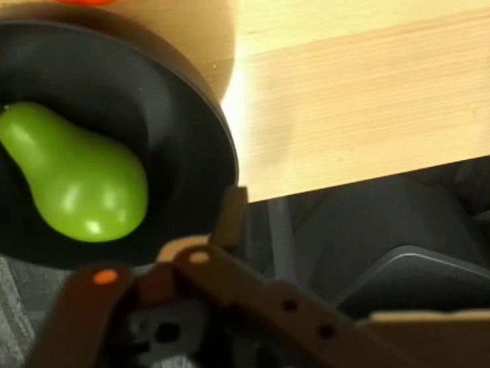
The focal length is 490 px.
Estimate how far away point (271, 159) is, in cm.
33.6
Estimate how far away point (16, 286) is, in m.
1.43
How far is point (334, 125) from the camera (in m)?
0.32
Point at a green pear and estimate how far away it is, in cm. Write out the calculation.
Location: (83, 178)
Edge pixels: (44, 221), (88, 131)
Size in pixels = √((88 − 44)² + (221 − 131)²) = 100 px
Real size ≈ 5.3 cm
Distance = focal length × real size / size in pixels = 490 × 5.3 / 100 = 26.0 cm
